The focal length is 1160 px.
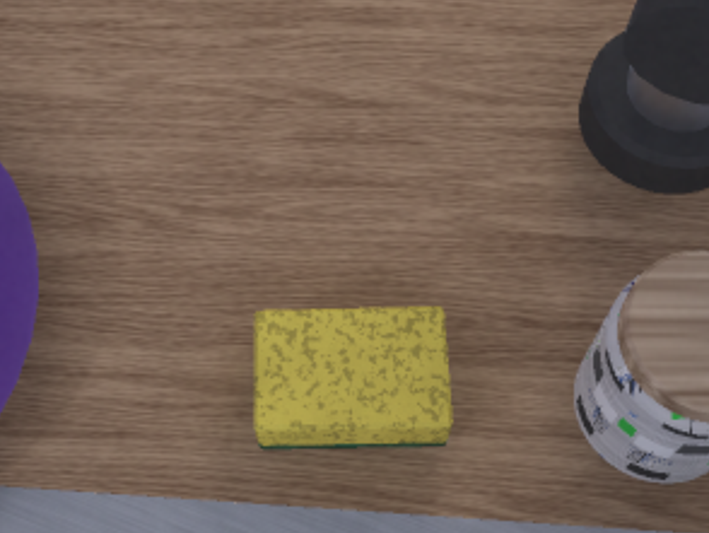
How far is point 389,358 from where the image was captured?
52.6 centimetres

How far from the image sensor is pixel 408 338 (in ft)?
1.739

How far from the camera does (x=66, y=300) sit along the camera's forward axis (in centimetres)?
57.3

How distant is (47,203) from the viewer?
0.594 metres

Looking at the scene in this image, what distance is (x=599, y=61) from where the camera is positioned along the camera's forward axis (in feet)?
1.939
